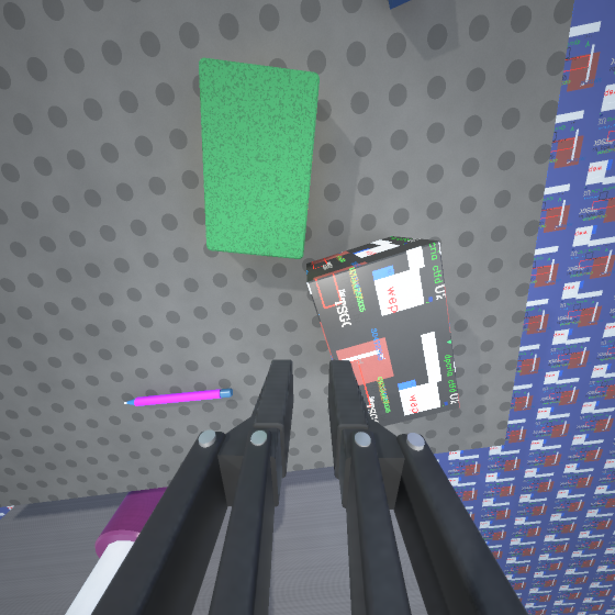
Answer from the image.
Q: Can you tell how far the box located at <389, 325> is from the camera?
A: 13.7 cm
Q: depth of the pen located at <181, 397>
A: 23.4 cm
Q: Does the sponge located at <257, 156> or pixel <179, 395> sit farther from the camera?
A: pixel <179, 395>
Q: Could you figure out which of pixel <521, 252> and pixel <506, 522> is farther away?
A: pixel <506, 522>
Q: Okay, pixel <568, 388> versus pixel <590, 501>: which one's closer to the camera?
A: pixel <568, 388>
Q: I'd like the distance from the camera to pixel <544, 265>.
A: 93.0 cm
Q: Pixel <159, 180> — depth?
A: 17.6 cm
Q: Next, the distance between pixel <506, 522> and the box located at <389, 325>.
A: 227.6 cm
